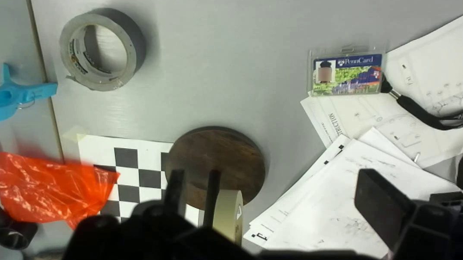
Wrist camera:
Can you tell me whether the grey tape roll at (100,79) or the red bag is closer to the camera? It looks like the grey tape roll is nearer.
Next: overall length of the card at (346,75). About 0.09 m.
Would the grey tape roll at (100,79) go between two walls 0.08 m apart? nope
